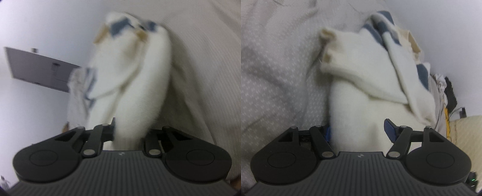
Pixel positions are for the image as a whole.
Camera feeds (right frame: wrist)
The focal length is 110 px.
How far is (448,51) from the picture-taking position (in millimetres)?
976

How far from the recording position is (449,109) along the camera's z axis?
3.837 feet

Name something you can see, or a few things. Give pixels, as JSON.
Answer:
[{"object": "cream cushion", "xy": [467, 128]}, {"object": "grey patterned bedsheet", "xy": [271, 75]}, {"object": "thick white fleece garment", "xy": [361, 63]}]

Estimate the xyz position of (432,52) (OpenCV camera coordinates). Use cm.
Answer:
(84.2, -52.7, 109.8)

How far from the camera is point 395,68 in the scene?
0.880 feet

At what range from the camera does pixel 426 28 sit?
0.939 meters

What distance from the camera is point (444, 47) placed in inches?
38.10

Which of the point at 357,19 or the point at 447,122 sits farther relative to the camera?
the point at 447,122

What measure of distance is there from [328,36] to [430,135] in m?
0.179

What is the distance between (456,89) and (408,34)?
54.11 inches

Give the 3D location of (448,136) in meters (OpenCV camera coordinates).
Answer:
(0.869, 0.414, 0.842)

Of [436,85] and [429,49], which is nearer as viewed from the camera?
[436,85]

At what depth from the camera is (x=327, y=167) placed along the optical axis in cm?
5.0

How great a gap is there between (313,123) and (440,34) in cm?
142.0

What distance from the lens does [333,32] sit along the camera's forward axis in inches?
5.72

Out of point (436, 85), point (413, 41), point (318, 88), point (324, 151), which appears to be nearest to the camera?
point (324, 151)

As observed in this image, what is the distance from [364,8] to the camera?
1.062 ft

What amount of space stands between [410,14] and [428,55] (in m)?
0.544
